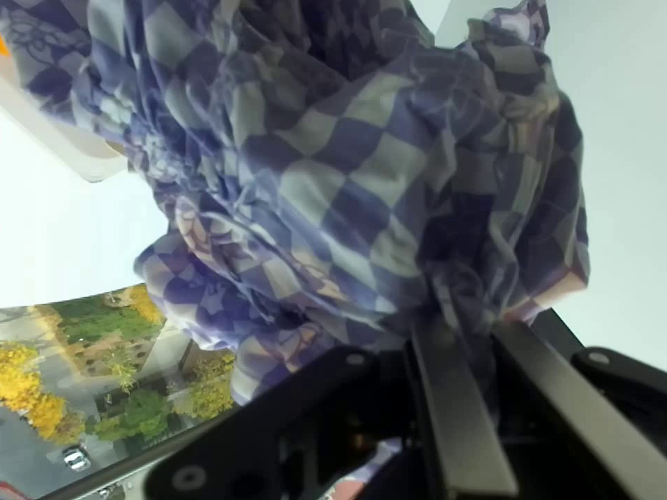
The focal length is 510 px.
the spot at pixel (558,216) camera distance: 13.4 centimeters
the spot at pixel (224,475) / the spot at pixel (542,137) distance: 10.5 centimeters
camera depth of the spot at pixel (605,409): 9.2 centimeters
distance from camera to the spot at pixel (110,39): 14.2 centimeters
3D distance between the spot at pixel (44,124) and the spot at pixel (326,384): 42.2 centimeters
depth of the spot at pixel (224,475): 8.2 centimeters
